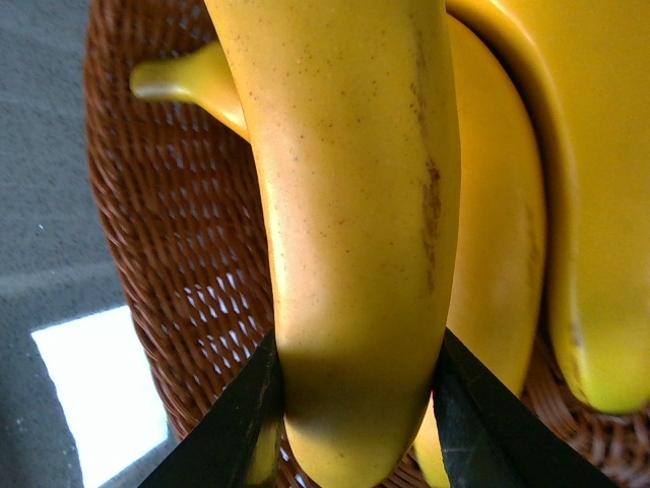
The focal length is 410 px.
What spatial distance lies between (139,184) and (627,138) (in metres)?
0.17

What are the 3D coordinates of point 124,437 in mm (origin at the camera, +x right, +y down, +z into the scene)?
(-141, 133, 281)

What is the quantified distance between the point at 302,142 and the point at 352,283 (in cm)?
2.6

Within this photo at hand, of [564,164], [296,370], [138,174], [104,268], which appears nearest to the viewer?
[296,370]

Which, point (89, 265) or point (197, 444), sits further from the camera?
point (89, 265)

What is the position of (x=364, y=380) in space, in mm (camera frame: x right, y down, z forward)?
(8, 26, 80)

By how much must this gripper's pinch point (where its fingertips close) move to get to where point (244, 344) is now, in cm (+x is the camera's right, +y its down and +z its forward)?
(-4.5, 2.1, 8.6)

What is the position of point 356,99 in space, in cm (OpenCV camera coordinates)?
(0.5, -2.3, 6.2)

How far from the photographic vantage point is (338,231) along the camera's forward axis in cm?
6.9

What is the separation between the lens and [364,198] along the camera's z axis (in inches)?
2.63

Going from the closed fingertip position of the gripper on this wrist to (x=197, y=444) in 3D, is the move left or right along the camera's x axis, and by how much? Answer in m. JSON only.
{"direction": "left", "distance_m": 0.028}

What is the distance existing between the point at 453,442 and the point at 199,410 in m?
0.12

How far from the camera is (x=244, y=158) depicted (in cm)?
19.8

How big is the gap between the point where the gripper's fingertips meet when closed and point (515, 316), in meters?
0.05

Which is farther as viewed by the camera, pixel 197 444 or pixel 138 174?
pixel 138 174

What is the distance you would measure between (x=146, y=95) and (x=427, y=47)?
0.472 ft

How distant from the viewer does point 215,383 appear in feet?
0.57

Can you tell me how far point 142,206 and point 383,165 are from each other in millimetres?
141

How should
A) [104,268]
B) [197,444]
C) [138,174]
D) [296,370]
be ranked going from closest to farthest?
1. [197,444]
2. [296,370]
3. [138,174]
4. [104,268]

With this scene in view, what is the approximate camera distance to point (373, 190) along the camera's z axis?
0.218 feet

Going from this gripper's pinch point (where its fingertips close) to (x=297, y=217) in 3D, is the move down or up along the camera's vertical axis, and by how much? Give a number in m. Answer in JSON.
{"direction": "up", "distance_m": 0.028}

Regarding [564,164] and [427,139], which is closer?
[427,139]

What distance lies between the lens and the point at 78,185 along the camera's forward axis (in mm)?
273

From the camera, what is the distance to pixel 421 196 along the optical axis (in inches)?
2.70

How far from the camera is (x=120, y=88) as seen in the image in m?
0.17

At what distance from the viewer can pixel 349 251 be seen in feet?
0.23
